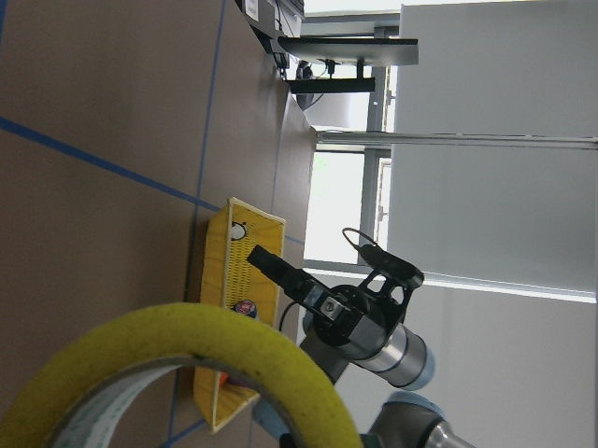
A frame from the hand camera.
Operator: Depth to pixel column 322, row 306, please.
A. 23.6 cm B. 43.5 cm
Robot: B
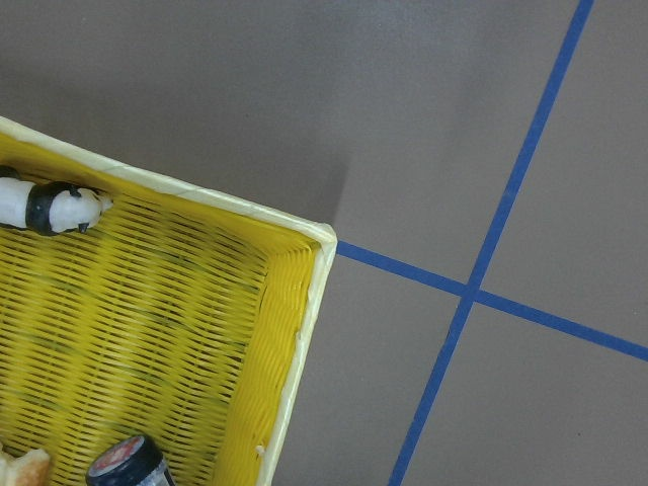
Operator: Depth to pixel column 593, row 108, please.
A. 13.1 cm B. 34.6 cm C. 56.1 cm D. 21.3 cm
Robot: B
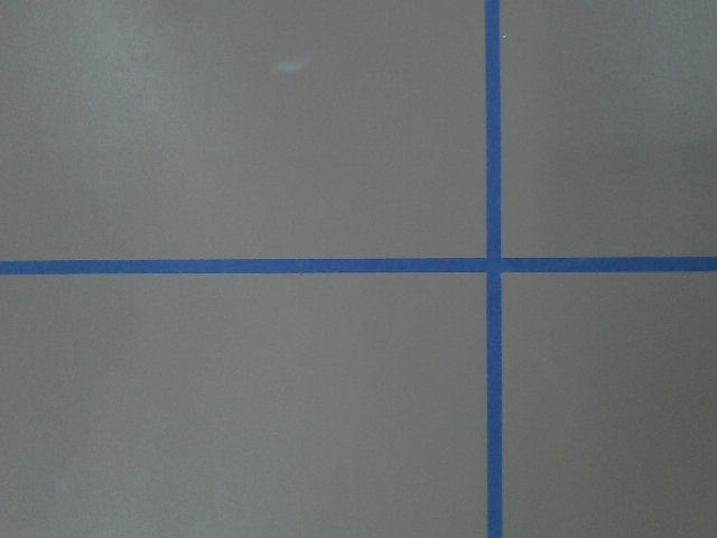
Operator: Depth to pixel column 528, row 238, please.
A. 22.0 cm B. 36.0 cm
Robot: B
